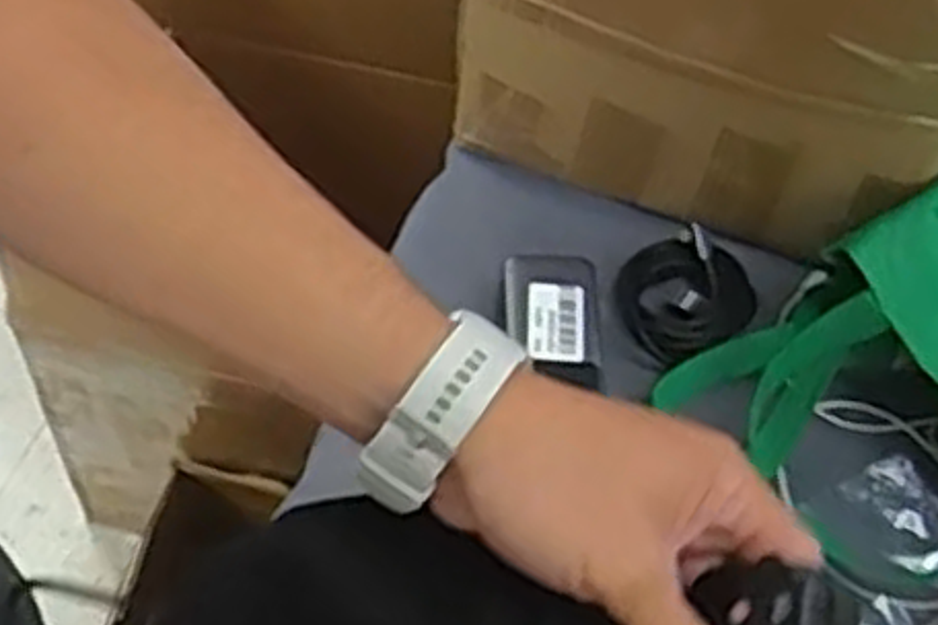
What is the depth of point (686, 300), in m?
0.759
